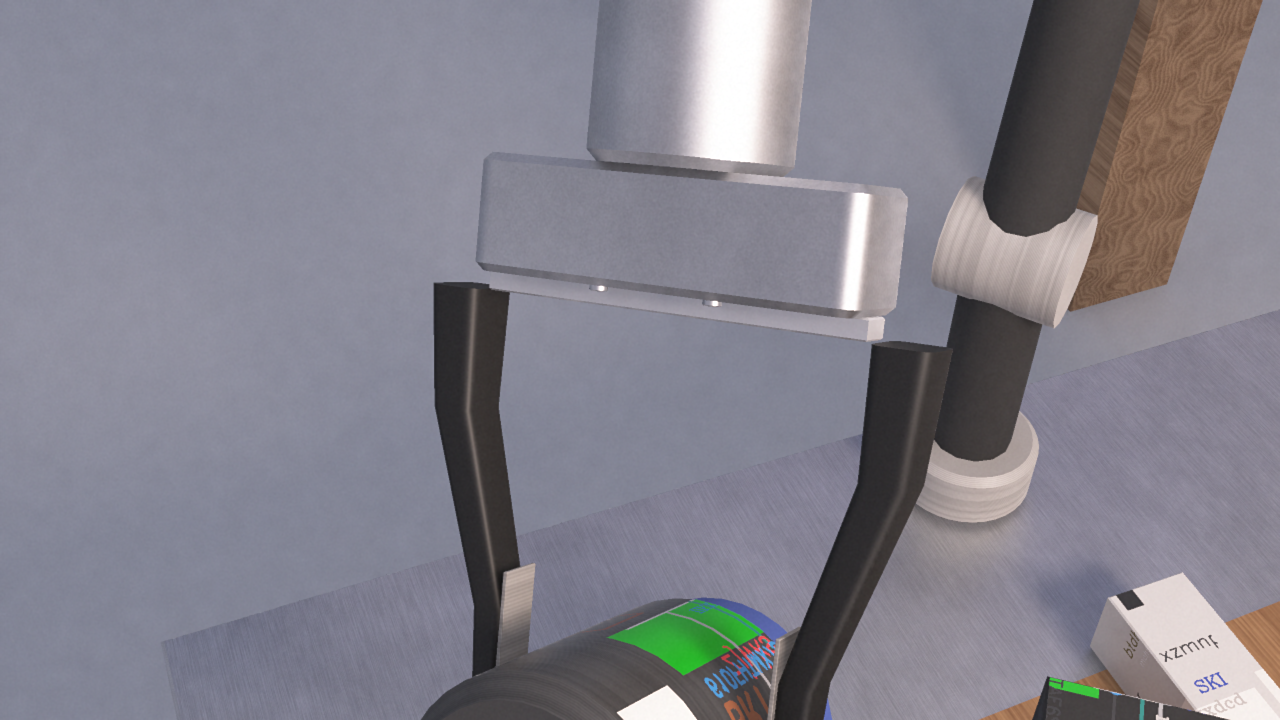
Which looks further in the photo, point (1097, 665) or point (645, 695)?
point (1097, 665)

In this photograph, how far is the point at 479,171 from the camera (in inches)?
88.84

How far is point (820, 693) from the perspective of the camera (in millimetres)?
391

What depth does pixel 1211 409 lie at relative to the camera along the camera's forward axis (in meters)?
0.865

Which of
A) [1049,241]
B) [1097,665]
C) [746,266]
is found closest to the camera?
[746,266]

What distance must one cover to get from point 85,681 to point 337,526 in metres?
0.320

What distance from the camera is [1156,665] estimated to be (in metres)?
0.689

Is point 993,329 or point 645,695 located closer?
point 645,695

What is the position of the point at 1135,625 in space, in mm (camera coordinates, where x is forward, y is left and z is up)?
(701, -232, -125)

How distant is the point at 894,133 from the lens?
2346mm

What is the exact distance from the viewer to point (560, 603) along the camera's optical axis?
2.482 feet

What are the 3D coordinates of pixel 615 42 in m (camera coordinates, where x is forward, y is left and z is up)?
(0.381, 0.006, 0.081)

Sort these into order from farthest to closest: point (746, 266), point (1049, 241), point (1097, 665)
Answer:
point (1097, 665)
point (1049, 241)
point (746, 266)

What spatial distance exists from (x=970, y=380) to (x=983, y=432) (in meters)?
0.035

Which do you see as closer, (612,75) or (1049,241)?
(612,75)

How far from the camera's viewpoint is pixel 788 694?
0.388m

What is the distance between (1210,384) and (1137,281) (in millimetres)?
1227

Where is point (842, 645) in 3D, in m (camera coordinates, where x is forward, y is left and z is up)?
(0.388, -0.053, -0.074)

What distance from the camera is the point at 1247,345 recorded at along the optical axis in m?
0.906

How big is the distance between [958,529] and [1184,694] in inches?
6.14

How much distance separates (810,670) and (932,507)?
426mm

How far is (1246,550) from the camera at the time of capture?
0.789 metres

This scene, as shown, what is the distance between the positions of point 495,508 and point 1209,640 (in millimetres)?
412
